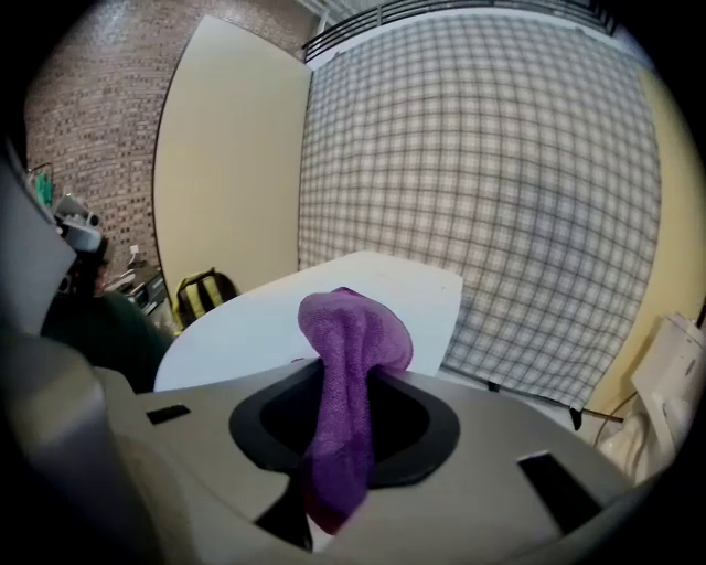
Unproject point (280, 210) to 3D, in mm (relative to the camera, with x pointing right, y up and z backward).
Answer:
(-483, 475, -1033)

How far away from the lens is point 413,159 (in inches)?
22.79

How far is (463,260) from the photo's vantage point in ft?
1.870

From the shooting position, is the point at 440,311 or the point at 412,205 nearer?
the point at 440,311

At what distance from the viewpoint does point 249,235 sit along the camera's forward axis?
0.916 m

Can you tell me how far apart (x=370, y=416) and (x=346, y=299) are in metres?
0.078

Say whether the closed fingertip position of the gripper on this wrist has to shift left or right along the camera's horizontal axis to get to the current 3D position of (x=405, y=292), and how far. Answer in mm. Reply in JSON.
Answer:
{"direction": "right", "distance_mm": 134}

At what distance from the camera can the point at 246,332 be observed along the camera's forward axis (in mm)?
229

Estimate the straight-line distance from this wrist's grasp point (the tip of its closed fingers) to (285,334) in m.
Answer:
0.165

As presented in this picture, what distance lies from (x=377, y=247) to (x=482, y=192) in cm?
49.8

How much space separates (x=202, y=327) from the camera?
21.7cm

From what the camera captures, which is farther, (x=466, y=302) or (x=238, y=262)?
(x=238, y=262)

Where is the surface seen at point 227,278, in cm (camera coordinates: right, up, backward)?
(-52.8, 0.5, -61.3)

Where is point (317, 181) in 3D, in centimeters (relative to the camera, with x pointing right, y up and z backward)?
(-22.0, 63.1, -96.2)

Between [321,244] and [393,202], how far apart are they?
0.536 metres

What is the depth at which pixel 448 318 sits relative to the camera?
0.952ft

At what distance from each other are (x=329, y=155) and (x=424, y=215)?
26.96 inches

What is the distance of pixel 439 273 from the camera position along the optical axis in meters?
0.505

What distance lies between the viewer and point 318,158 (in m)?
0.912

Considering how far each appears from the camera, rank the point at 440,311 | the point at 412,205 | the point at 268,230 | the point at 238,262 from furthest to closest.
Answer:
the point at 268,230
the point at 238,262
the point at 412,205
the point at 440,311

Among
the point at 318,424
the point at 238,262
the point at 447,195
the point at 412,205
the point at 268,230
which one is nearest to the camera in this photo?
the point at 318,424

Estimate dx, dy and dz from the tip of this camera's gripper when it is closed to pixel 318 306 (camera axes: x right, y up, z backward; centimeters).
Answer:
(-1.5, 3.5, -0.3)

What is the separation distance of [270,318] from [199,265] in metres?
0.826

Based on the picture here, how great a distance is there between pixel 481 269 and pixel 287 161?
127.1 cm

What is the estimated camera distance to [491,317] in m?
0.542

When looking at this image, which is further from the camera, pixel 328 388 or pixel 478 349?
pixel 478 349

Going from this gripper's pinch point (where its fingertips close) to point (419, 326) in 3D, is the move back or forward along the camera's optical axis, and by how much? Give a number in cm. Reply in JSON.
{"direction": "forward", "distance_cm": 16.5}
